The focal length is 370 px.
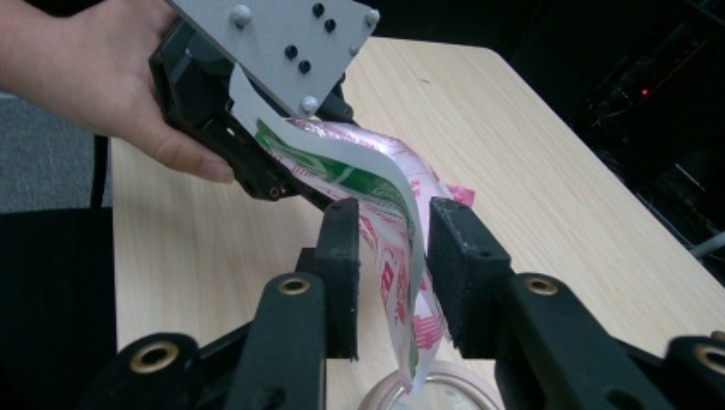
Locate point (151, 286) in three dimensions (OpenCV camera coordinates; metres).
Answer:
(-0.142, 0.055, 0.249)

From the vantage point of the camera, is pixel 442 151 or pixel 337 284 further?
pixel 442 151

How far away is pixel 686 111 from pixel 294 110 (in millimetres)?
1949

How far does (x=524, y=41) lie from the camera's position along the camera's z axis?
155.9cm

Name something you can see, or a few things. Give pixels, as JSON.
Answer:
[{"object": "clear round dish", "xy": [436, 388]}]

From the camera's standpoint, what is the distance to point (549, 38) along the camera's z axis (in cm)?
148.8

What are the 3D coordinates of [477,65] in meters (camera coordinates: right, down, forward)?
(0.193, -0.231, 0.616)

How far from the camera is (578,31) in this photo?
1416 mm

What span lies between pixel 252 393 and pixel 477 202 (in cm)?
37.6

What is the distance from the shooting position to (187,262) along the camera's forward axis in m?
0.266

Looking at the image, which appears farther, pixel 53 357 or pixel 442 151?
pixel 442 151

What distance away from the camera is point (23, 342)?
0.279 metres

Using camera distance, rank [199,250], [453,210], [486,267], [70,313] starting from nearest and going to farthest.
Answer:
[486,267]
[453,210]
[199,250]
[70,313]

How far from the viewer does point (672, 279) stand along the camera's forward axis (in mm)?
415

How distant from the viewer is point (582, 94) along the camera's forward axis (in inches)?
57.92

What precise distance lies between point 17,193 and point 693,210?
99.77 inches

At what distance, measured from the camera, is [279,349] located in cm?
5.5

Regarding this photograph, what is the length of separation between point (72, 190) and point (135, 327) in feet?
3.062
